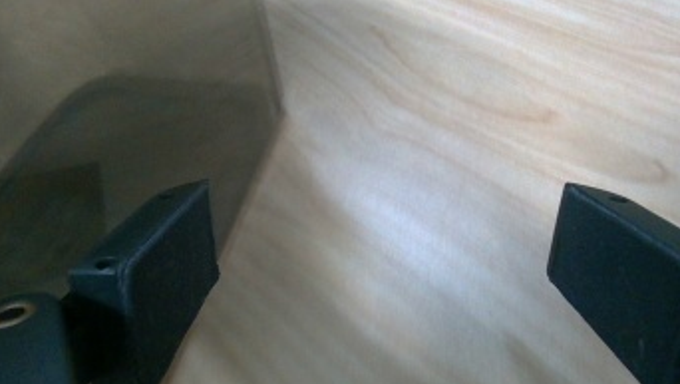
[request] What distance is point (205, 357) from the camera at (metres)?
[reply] Roughly 0.136 m
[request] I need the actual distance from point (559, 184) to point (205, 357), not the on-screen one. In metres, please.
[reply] Roughly 0.131 m
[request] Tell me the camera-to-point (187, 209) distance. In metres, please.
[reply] Roughly 0.081 m
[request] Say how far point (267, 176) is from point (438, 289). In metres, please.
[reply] Roughly 0.079 m
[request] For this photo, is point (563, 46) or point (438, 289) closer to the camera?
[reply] Point (438, 289)
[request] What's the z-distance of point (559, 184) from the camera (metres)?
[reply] Roughly 0.150 m
